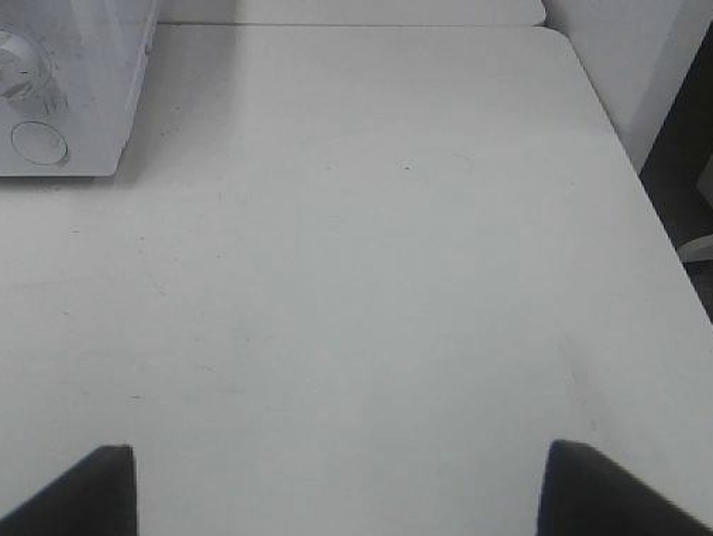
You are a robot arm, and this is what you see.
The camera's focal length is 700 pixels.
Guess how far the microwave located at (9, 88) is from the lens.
43.3 centimeters

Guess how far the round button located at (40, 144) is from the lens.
48.6 centimeters

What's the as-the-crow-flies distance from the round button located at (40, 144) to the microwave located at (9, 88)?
5.7 centimeters

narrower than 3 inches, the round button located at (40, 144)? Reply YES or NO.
YES

